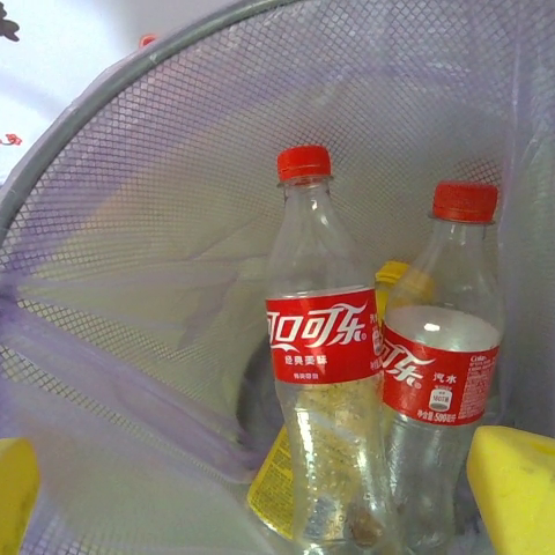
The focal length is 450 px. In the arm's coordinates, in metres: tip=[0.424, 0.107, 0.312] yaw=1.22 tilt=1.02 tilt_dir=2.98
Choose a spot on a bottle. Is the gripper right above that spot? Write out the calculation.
Bottle: at (442, 338)
Going straight down, the gripper lands at: (358, 514)
Offset right in the image ~ 0.058 m
Offset up in the image ~ 0.074 m
Image right, in the arm's axes = (cos(yaw), sin(yaw)) = (cos(1.22), sin(1.22)) = (0.344, 0.939)
Image up, in the arm's axes = (-sin(yaw), cos(yaw)) = (-0.939, 0.344)
Move = offset right * image right + offset up * image up = 0.058 * (0.344, 0.939) + 0.074 * (-0.939, 0.344) = (-0.050, 0.080) m
Target = tip + move = (0.424, 0.107) + (-0.050, 0.080) = (0.374, 0.187) m
Distance to move = sqrt((-0.050)**2 + 0.080**2) = 0.094 m
Lined up (within 0.02 m)? 0.094 >= 0.02, so no
